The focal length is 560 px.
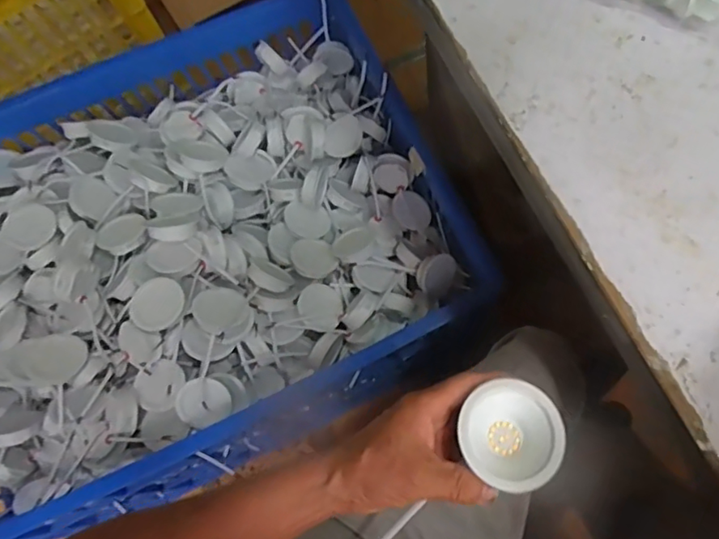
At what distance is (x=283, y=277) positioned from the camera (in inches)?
34.32

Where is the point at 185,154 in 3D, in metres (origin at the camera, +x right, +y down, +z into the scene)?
(-0.259, -0.177, 0.919)

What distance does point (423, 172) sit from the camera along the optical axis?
87.7 cm

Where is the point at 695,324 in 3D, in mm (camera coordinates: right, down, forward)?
(265, 43, 409)

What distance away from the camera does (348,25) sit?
39.86 inches

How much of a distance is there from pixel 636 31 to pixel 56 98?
0.909 metres

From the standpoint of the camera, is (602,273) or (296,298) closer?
(602,273)

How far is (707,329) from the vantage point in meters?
0.406

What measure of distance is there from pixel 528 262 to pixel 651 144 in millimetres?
432

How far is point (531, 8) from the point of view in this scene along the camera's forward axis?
1.735 ft

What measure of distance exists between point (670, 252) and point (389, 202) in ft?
1.867

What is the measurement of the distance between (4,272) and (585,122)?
880 millimetres

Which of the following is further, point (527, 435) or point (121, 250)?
point (121, 250)

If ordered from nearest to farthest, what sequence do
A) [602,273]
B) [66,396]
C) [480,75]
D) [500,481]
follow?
[500,481] < [602,273] < [480,75] < [66,396]

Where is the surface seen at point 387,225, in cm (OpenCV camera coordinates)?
(5.1, -7.2, 92.2)

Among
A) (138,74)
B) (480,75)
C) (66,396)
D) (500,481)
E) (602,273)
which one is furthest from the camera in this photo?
(138,74)

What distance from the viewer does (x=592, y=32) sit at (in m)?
0.507

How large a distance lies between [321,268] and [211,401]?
0.243m

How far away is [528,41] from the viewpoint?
1.698ft

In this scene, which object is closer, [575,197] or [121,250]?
[575,197]

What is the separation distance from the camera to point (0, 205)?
969mm

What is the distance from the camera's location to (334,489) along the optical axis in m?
0.358

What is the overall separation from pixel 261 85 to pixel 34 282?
475mm
